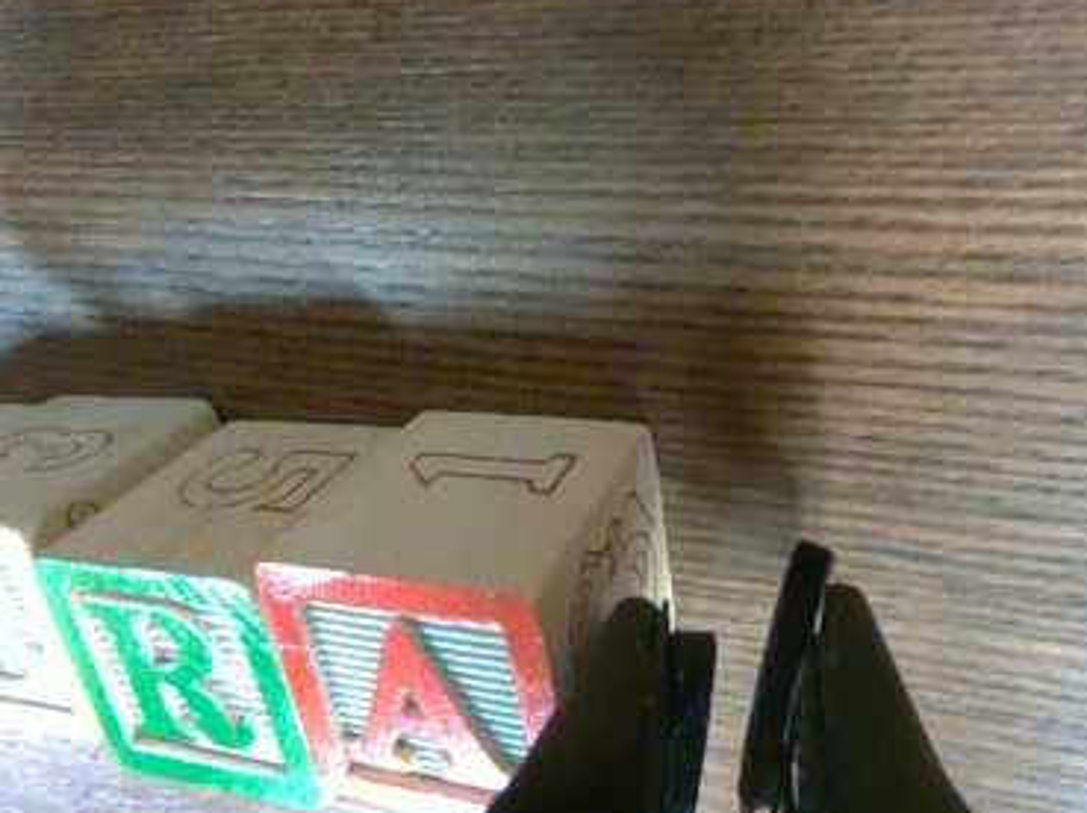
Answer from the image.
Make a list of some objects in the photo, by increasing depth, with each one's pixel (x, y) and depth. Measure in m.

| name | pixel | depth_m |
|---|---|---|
| wooden alphabet block | [425, 623] | 0.087 |
| wooden alphabet block | [151, 599] | 0.098 |

